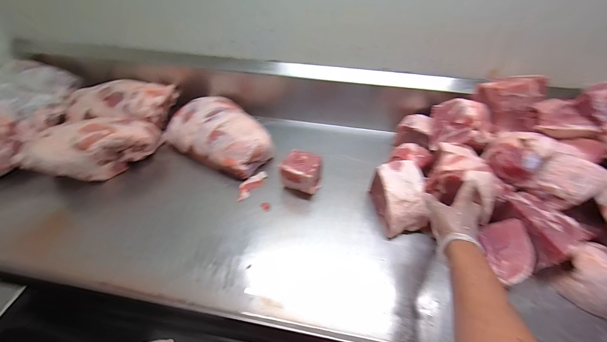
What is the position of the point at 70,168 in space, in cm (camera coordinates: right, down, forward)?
(-60.5, -0.8, 66.5)

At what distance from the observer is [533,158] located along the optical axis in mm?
589

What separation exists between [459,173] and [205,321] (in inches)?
48.60

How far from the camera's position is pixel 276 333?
45.31 inches

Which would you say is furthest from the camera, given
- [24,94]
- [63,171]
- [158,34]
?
[158,34]

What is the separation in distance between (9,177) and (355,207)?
96.6cm

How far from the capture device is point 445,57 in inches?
27.92

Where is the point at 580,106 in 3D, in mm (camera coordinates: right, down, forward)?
(660, -155, 609)

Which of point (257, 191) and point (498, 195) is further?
point (257, 191)

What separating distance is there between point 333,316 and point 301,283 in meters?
0.092

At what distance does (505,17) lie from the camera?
665 mm

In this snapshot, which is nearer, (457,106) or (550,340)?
(550,340)

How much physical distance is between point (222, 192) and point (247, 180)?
0.267 feet

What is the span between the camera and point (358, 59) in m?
0.788

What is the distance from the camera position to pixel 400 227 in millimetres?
611

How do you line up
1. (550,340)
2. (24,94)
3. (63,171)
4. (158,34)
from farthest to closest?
(158,34) > (24,94) > (63,171) > (550,340)

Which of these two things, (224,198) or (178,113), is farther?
(178,113)

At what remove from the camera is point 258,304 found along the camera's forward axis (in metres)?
0.533

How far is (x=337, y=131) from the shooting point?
0.939m

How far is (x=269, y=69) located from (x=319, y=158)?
40.4 cm

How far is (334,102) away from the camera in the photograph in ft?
3.239

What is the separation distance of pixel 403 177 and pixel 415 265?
20.5 centimetres

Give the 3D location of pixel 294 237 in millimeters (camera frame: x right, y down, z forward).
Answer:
(-23, 164, 630)
